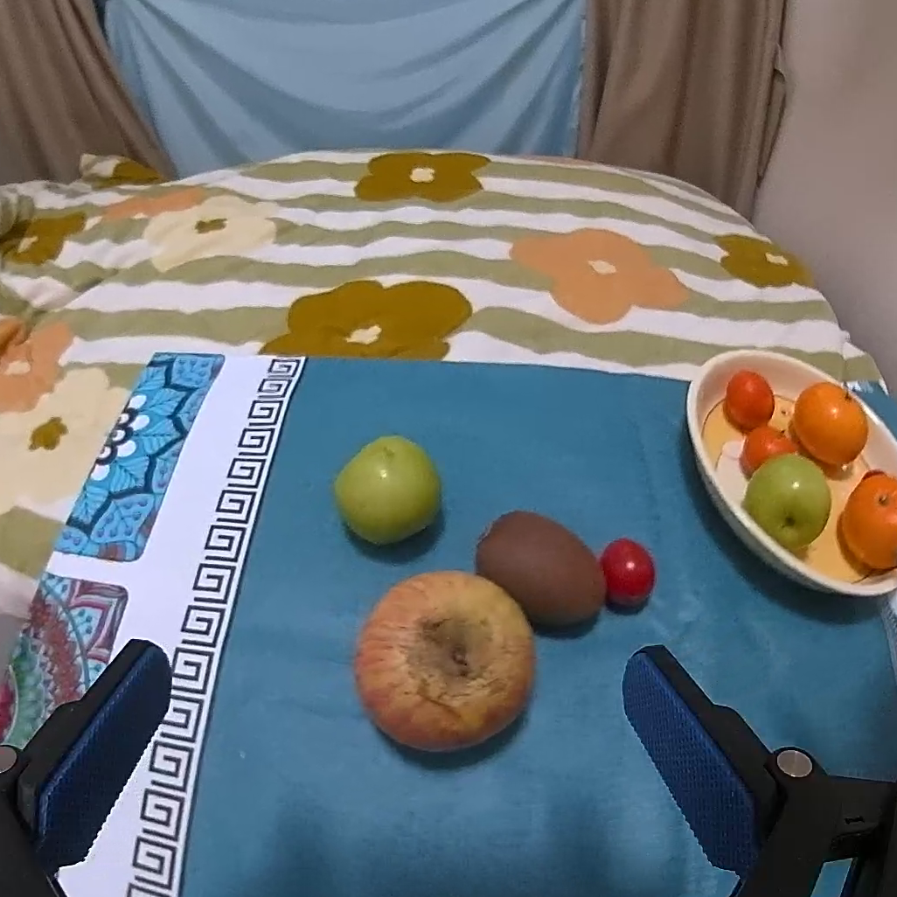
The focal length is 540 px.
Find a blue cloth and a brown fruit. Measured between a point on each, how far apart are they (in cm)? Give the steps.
Blue cloth: at (245, 61), depth ≈ 107.0 cm
Brown fruit: at (541, 562), depth ≈ 23.3 cm
Difference across the image ≈ 129.5 cm
Depth difference = 107.0 − 23.3 = 83.7 cm
Distance = √(difference across the image² + depth difference²) = √(129.5² + 83.7²) = 154.2 cm
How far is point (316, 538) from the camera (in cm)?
28.6
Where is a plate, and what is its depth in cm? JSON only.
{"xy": [794, 377], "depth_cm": 31.8}
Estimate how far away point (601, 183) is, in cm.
94.4
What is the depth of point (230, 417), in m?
0.342
